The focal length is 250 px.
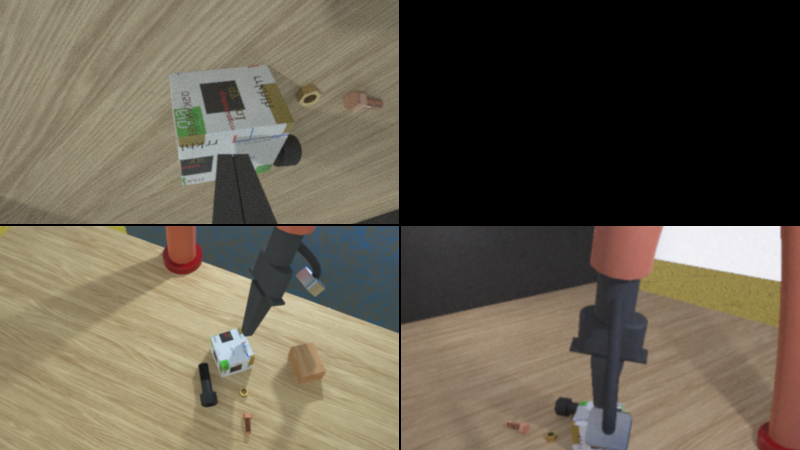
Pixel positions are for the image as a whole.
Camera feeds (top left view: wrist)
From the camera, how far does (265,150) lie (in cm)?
16.1

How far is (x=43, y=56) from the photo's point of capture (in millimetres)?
141

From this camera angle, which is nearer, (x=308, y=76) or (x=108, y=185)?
(x=308, y=76)

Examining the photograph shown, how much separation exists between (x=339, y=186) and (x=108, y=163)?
1.269 feet

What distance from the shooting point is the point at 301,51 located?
0.556ft

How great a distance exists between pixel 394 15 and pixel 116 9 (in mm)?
168

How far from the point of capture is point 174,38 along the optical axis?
5.72 inches

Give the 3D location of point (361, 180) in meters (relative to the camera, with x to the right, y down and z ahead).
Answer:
(0.278, 0.119, 0.428)

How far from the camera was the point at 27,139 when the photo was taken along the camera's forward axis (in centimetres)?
19.3

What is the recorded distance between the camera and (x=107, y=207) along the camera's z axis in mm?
326

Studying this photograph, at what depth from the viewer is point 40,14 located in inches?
4.85

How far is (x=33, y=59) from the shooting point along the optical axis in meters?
0.14

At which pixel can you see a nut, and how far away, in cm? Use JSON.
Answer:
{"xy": [306, 92], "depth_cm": 19.4}

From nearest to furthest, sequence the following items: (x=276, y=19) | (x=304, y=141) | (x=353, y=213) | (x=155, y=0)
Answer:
(x=155, y=0), (x=276, y=19), (x=304, y=141), (x=353, y=213)

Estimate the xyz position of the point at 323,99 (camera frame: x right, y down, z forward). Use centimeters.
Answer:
(10.8, -1.0, 21.8)

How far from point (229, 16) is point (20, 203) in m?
0.29

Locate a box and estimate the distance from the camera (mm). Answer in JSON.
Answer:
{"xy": [227, 119], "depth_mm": 143}

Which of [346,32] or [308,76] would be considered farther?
[308,76]

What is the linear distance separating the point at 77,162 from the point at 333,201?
0.49 meters

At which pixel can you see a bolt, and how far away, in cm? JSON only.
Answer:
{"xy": [360, 101], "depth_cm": 20.5}
